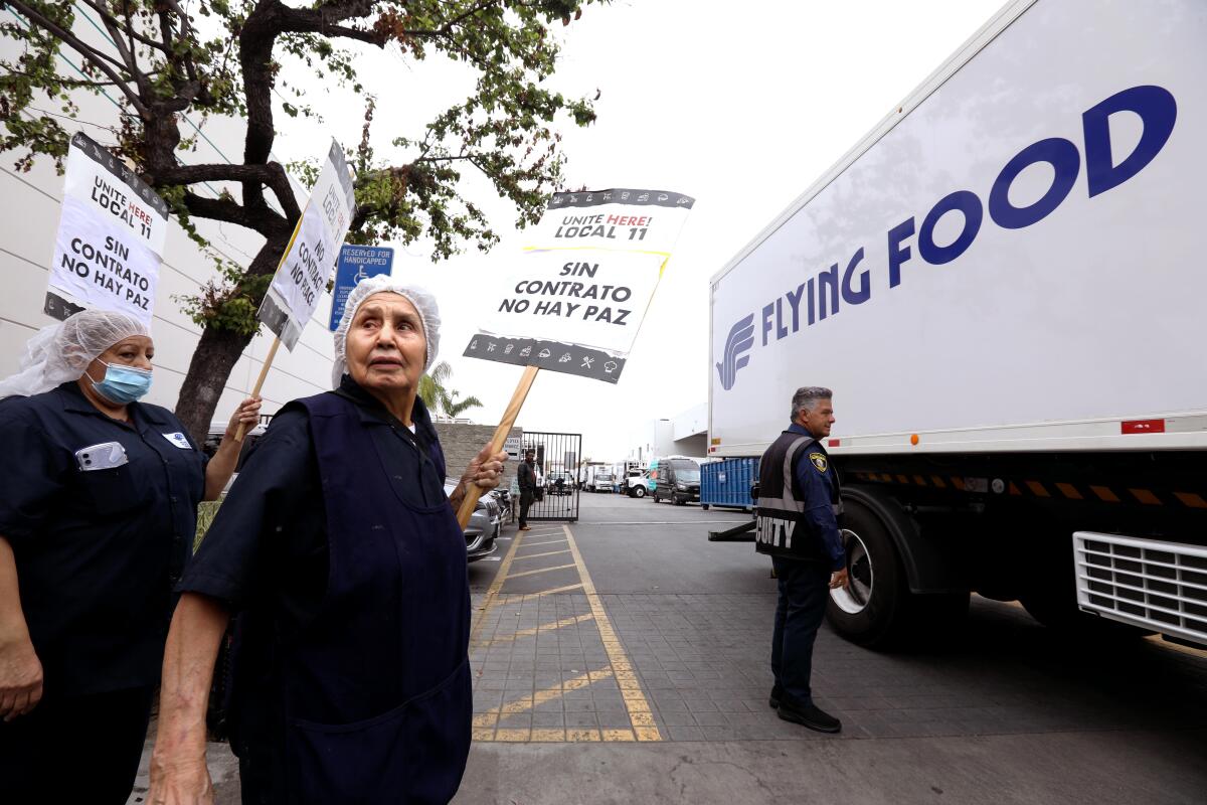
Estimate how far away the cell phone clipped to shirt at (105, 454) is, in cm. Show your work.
Endpoints: (76, 460), (126, 453)
Physical size ≈ 16.1 cm
Apparent size = √((126 - 76)² + (460 - 453)²) = 50 px
Focal length ≈ 580 px
Distance = focal length · physical size / apparent size = 580 · 16.1 / 50 = 186.8 cm
